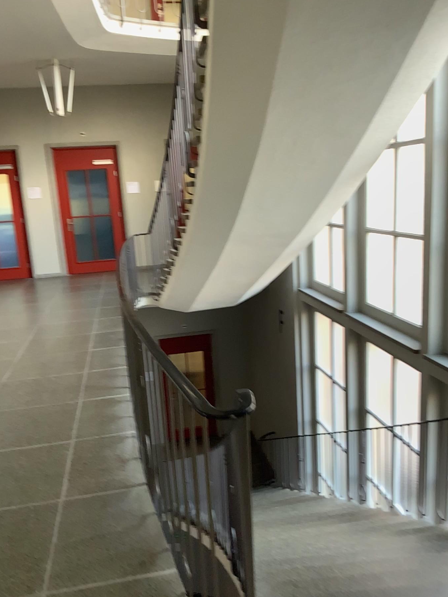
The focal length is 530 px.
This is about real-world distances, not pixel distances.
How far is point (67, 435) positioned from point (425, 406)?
3.03 m

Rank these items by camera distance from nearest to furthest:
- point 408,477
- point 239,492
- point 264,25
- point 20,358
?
1. point 239,492
2. point 264,25
3. point 408,477
4. point 20,358

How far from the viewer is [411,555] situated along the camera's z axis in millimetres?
2976

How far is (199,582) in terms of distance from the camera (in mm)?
1708

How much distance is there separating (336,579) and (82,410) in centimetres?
209

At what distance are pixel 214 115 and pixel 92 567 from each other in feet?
9.52

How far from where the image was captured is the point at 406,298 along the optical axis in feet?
16.2

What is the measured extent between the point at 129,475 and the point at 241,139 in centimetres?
240

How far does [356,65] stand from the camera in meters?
3.16

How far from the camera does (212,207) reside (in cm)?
471

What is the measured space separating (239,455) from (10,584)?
4.06 ft

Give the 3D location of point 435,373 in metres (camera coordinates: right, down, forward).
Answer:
(1.81, 0.64, 4.53)

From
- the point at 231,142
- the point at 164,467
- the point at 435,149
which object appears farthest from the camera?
the point at 435,149

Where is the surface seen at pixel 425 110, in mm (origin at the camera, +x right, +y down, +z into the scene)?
(1653, -1543, 4358)

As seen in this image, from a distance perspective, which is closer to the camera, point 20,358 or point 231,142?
point 231,142

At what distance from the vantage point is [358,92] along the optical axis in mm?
3427

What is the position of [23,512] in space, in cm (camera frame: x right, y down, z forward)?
(-99, 106, 261)

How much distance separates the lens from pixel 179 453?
188 centimetres

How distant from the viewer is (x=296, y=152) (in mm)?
4007

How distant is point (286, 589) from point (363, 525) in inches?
82.5

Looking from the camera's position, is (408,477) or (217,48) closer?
(217,48)

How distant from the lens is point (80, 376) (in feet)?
14.8

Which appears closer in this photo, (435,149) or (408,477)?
(435,149)
